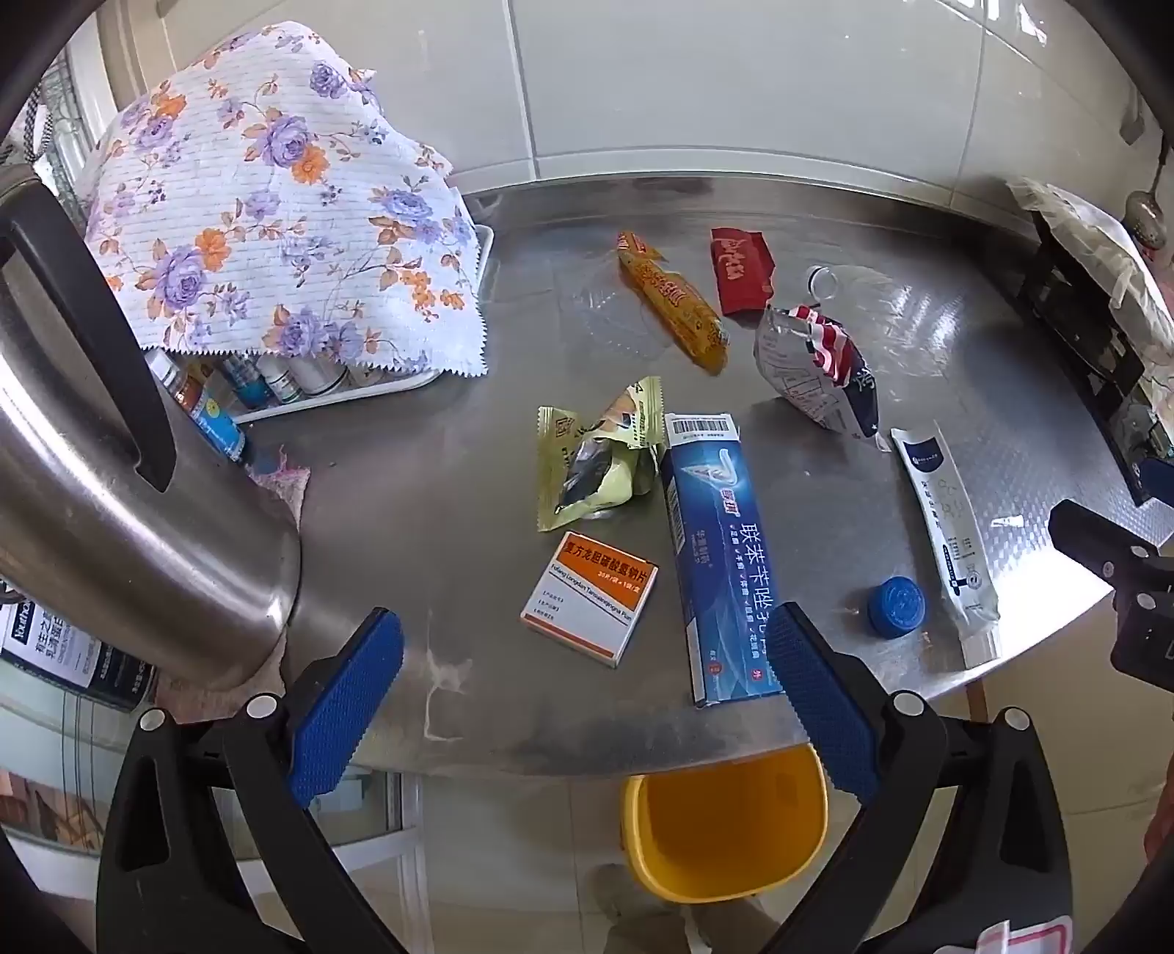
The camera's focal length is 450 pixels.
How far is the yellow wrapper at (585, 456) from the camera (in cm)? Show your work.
Real size ≈ 7.1 cm
Edge pixels: (538, 470), (663, 435)
Size in pixels = √((663 − 538)² + (470 − 435)²) = 130 px
Distance = focal length × real size / size in pixels = 450 × 7.1 / 130 = 24.6 cm
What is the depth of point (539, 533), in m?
0.245
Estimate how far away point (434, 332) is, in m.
0.295
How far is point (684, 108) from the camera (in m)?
0.347
